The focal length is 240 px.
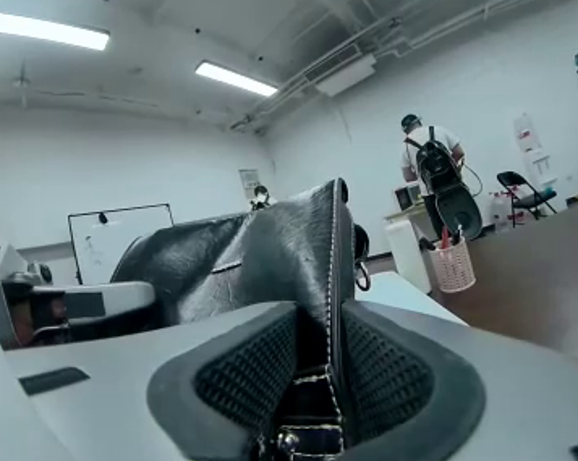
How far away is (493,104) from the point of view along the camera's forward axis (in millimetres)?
2262

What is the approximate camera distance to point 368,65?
288.8 centimetres

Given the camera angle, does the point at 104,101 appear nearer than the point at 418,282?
No

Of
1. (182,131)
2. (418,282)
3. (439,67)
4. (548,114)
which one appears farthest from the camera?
(182,131)

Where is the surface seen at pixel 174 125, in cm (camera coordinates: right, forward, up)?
(-188.2, 355.2, 159.9)

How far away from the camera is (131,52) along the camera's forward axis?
7.213 ft

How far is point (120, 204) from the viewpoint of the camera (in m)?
2.810

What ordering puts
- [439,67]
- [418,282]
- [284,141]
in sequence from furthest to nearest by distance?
[284,141] > [439,67] > [418,282]

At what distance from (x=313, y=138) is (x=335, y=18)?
2.099 m

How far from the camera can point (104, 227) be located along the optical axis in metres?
2.576

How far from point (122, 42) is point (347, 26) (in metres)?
2.926

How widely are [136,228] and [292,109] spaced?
3419 millimetres

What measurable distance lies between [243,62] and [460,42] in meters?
3.206

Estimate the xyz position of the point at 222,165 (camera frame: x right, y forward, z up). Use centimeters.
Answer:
(-116.8, 411.9, 108.8)

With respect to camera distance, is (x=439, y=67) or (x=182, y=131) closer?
(x=439, y=67)

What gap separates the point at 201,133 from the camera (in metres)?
3.912

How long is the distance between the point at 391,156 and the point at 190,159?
10.335ft

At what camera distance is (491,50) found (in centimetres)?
204.6

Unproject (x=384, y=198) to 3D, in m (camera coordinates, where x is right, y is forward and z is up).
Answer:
(1.494, 3.629, 0.479)

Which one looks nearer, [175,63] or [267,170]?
[175,63]

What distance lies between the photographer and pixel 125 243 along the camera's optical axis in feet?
8.961

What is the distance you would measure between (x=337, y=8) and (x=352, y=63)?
0.787 metres

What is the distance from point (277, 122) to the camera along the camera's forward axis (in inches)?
184.77
